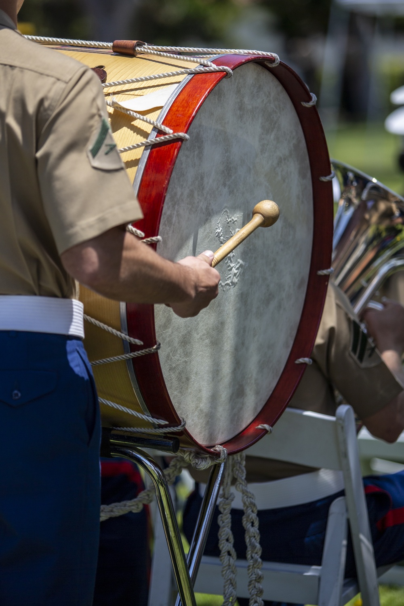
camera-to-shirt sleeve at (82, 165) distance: 157 cm
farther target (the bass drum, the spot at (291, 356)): the spot at (291, 356)
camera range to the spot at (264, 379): 214 cm
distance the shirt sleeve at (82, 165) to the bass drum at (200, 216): 34 cm
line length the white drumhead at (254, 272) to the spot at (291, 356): 24 cm
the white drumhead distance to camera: 207 cm
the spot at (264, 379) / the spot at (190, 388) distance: 27 cm
